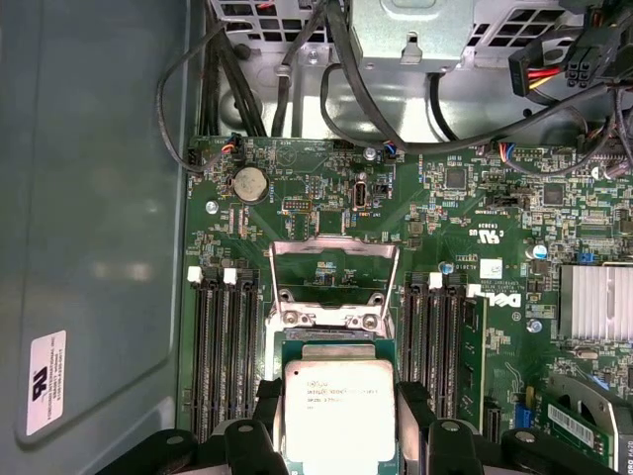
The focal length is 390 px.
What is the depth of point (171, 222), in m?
0.23
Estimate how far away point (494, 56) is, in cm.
25.1
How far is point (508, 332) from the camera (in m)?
0.23
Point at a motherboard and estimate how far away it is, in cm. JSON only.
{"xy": [485, 237], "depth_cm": 23.2}
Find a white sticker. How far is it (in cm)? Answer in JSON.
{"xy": [45, 408], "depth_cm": 12.8}
